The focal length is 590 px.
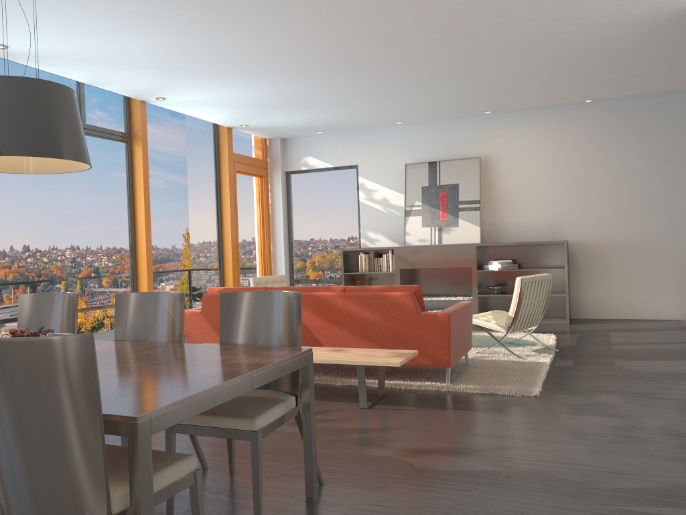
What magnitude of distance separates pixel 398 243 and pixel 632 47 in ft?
15.2

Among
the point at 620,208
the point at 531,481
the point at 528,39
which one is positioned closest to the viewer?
the point at 531,481

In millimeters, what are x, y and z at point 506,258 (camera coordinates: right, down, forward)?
(2476, 94, 9018)

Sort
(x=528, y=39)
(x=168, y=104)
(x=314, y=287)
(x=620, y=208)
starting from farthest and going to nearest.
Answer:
(x=620, y=208) > (x=168, y=104) > (x=528, y=39) > (x=314, y=287)

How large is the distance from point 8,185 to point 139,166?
181cm

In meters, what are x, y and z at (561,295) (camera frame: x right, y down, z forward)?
(3.03, 0.60, 8.23)

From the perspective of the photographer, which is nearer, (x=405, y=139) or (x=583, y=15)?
(x=583, y=15)

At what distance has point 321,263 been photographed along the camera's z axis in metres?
10.5

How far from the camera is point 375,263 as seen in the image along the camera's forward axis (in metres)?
9.41

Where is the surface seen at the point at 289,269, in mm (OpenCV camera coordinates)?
(-968, 303, 10663)

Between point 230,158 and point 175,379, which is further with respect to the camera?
point 230,158

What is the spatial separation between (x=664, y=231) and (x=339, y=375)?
5627mm

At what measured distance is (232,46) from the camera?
5.71 metres

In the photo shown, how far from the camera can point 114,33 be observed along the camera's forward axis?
207 inches

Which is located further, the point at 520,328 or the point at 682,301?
the point at 682,301

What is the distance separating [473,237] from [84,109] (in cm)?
559

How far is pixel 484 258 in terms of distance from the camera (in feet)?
30.0

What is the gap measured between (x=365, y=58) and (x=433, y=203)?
11.7 ft

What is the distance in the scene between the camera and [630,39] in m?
5.94

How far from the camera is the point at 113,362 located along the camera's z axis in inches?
103

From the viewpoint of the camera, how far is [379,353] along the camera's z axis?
15.0ft

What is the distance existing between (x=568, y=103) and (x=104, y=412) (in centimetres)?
836

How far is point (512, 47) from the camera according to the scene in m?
6.04
